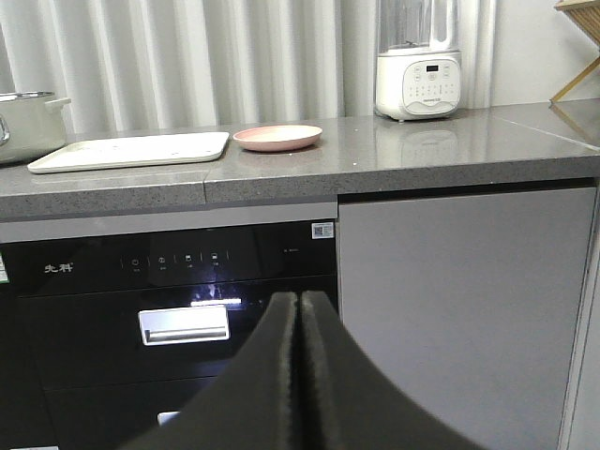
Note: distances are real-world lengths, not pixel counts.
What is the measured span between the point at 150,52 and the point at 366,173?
2.743 feet

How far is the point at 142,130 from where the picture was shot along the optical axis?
1356 millimetres

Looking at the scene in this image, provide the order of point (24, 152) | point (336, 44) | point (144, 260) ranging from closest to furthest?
point (144, 260) → point (24, 152) → point (336, 44)

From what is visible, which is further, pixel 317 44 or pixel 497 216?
pixel 317 44

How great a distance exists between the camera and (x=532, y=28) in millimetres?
1305

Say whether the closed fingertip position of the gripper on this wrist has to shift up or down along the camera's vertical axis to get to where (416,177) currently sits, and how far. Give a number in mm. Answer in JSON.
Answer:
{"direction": "up", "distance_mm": 87}

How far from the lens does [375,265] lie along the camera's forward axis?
2.789 feet

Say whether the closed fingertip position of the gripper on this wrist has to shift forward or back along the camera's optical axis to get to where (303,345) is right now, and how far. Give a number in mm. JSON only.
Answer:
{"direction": "back", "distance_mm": 20}

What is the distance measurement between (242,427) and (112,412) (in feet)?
3.378

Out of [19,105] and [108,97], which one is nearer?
[19,105]

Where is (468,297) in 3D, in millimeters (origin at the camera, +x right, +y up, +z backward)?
(315, -161, -878)

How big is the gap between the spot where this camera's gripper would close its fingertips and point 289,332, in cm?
2.6

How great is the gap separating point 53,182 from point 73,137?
21.89 inches

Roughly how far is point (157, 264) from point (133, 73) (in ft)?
2.463

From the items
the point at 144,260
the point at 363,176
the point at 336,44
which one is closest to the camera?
the point at 363,176

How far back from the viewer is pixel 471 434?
997 mm

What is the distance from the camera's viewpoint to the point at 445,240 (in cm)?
83.5

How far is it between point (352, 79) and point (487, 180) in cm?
71.2

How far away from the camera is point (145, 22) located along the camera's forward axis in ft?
4.198

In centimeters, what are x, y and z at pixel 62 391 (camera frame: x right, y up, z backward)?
(-46.5, -35.3, -92.4)

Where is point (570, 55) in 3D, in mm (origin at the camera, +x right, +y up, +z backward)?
(767, 443, -1333)

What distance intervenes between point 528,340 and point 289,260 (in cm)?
49.5

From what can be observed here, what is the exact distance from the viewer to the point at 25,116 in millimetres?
967

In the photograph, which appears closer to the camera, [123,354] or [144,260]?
[144,260]

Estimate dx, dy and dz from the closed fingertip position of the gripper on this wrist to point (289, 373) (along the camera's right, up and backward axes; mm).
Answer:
(-2, 2, 39)

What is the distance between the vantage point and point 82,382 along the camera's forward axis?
919 millimetres

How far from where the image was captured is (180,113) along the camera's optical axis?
139.4cm
